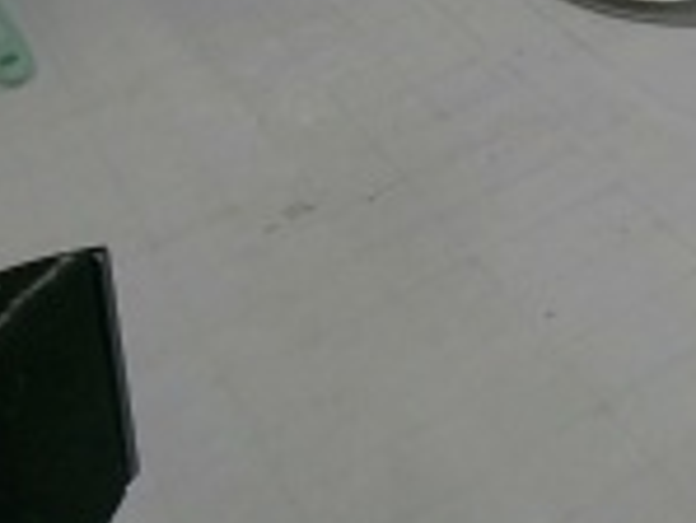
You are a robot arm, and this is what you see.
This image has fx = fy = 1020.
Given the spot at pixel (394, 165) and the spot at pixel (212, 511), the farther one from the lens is the spot at pixel (394, 165).
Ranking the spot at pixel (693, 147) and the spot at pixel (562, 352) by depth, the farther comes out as the spot at pixel (693, 147).
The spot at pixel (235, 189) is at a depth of 0.307 m.
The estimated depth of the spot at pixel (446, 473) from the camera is 0.224 m.
